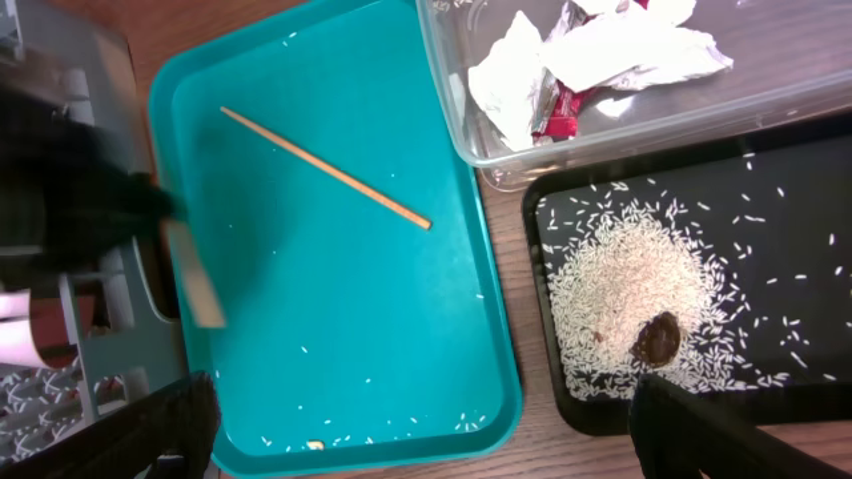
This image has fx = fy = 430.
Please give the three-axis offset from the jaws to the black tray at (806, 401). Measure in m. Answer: 0.263m right, 0.154m down and 0.152m forward, gripper frame.
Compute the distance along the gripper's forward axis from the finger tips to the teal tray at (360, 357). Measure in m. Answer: 0.232m forward.
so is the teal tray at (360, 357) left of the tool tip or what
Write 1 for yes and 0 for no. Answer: 1
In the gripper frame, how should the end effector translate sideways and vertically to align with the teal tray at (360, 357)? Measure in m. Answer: It's 0.057m left and 0.184m down.
